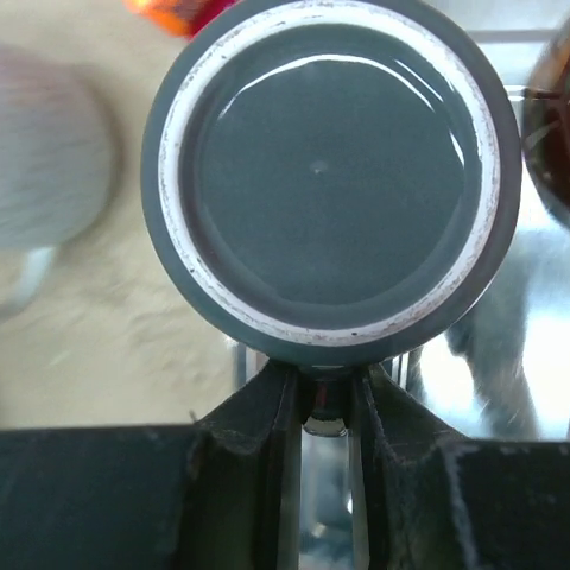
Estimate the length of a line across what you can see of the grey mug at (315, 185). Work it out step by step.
Real span ≈ 7.9 cm
Opposite edges: (141, 185), (520, 185)
Span in pixels = 520 - 141 = 379 px
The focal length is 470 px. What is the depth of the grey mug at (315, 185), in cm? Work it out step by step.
Distance from the camera = focal length × real span / span in pixels = 470 × 7.9 / 379 = 9.8 cm
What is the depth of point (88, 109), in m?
0.22
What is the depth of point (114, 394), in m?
0.29
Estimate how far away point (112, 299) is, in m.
0.27
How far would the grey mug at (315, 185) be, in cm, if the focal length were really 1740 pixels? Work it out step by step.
Distance from the camera = focal length × real span / span in pixels = 1740 × 7.9 / 379 = 36.3 cm
